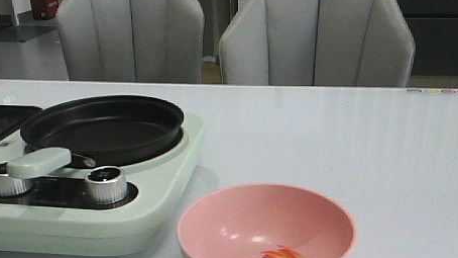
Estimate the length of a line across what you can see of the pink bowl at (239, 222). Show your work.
True size: about 12.5 cm
Opposite edges: (179, 240), (354, 240)
Size in pixels = 354 - 179 = 175 px
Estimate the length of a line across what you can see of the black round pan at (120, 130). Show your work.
True size: about 15.8 cm
Opposite edges: (21, 135), (180, 127)
Size in pixels = sqrt((180 - 21)^2 + (135 - 127)^2) = 159 px
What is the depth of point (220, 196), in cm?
41.4
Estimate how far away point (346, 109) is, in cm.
77.7
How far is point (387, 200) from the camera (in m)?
0.519
